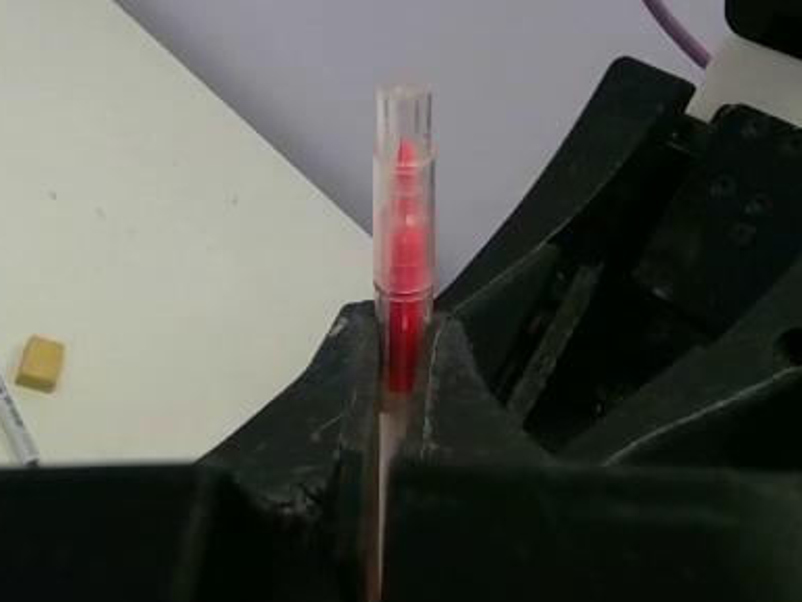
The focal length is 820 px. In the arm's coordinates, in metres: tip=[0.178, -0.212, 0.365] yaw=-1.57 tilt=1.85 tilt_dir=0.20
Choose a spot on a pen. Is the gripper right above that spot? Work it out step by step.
Pen: at (7, 411)
Where the gripper would land: below the image
Gap right in the image ~ -0.070 m
Gap up in the image ~ 0.240 m
Image right, in the arm's axes = (cos(yaw), sin(yaw)) = (cos(-1.57), sin(-1.57)) = (0.001, -1.000)
Image up, in the arm's axes = (-sin(yaw), cos(yaw)) = (1.000, 0.001)
Move = gap right * image right + gap up * image up = -0.070 * (0.001, -1.000) + 0.240 * (1.000, 0.001) = (0.240, 0.070) m
New position = tip + move = (0.178, -0.212) + (0.240, 0.070) = (0.418, -0.142) m
Length of the move = sqrt(0.240**2 + 0.070**2) = 0.250 m
Lined up (within 0.02 m)? 0.250 >= 0.02, so no
